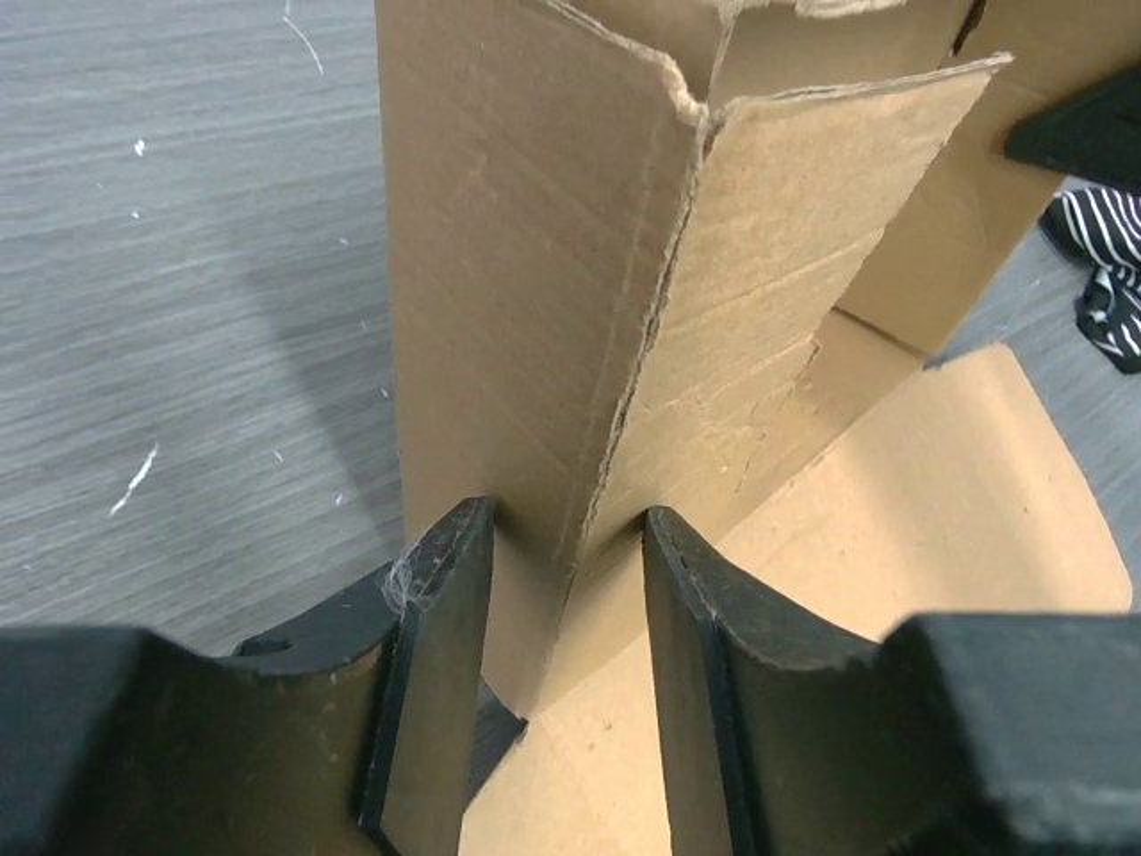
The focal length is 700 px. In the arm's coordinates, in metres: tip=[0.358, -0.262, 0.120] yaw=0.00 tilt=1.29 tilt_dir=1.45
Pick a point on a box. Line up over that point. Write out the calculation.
Box: pixel (690, 223)
Where the gripper would land: (561, 510)
Offset right in the image ≈ -0.014 m (measured parallel to the ground, though from here the point appears right of the landing spot)
Offset up in the image ≈ 0.014 m
Image right, in the arm's axes = (cos(yaw), sin(yaw)) = (cos(0.00), sin(0.00)) = (1.000, 0.000)
Image up, in the arm's axes = (-sin(yaw), cos(yaw)) = (0.000, 1.000)
Move = offset right · image right + offset up · image up = -0.014 · (1.000, 0.000) + 0.014 · (0.000, 1.000) = (-0.014, 0.014) m
New position = tip + move = (0.358, -0.262) + (-0.014, 0.014) = (0.344, -0.248) m
Length of the move = √((-0.014)² + 0.014²) = 0.01980 m
Lined up before the move (within 0.02 m)? 0.01980 < 0.02, so yes
